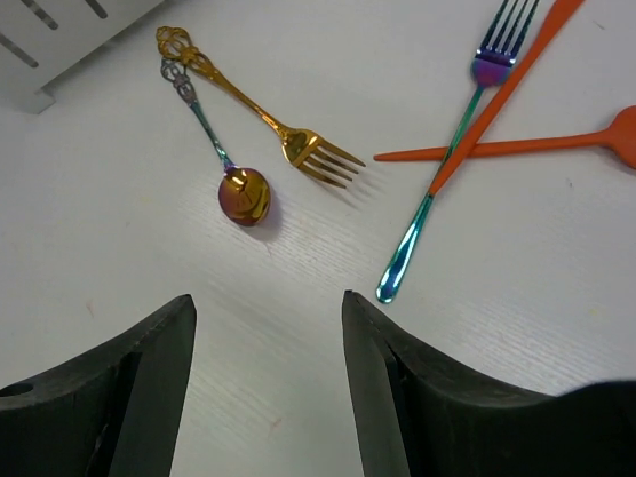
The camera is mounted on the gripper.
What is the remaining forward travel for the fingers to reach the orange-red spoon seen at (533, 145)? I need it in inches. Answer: 5.4 in
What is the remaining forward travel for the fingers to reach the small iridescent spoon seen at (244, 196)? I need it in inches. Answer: 5.0 in
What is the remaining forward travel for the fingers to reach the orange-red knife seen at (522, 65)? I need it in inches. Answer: 7.3 in
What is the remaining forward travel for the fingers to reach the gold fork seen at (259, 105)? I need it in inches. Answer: 7.9 in
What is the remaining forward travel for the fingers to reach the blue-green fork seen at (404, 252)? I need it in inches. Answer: 3.6 in
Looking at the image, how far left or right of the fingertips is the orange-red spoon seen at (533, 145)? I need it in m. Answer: 0.156 m right
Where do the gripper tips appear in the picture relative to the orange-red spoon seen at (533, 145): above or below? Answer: below
